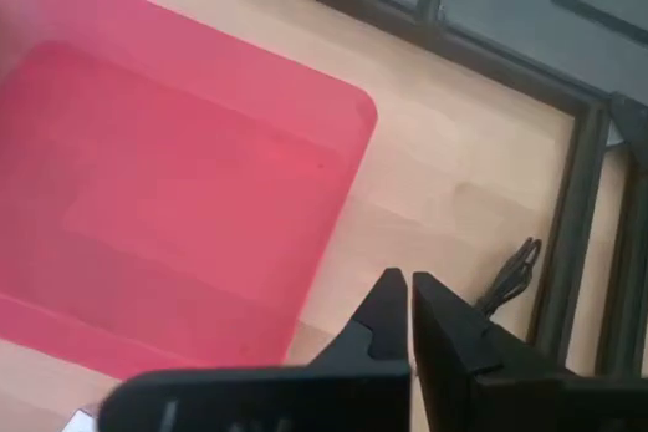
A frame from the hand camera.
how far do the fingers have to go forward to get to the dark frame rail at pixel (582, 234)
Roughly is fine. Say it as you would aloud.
Seven inches
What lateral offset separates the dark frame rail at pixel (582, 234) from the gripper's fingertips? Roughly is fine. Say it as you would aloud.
Right: six inches
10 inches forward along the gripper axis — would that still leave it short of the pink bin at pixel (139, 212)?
No
